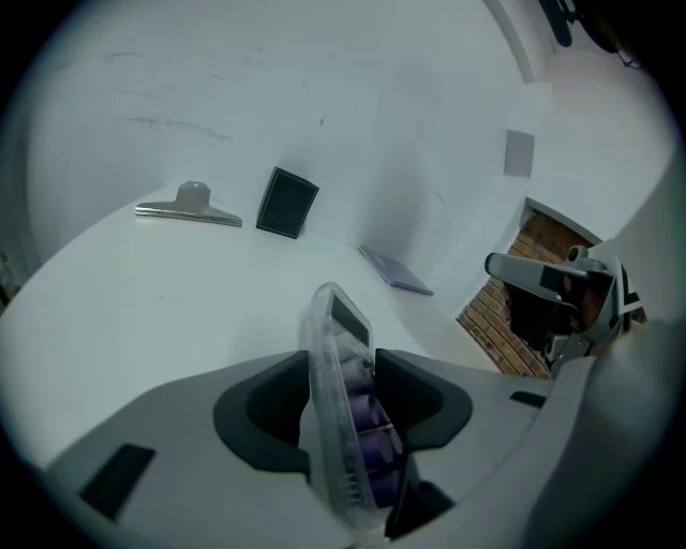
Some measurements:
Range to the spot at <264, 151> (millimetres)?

278mm.

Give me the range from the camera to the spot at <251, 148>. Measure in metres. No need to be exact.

0.26m.

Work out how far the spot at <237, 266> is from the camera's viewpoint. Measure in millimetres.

198mm.

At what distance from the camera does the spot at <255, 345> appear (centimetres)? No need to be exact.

13cm.

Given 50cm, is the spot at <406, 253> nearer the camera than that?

No.

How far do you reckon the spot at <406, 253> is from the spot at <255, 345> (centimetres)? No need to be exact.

61cm.

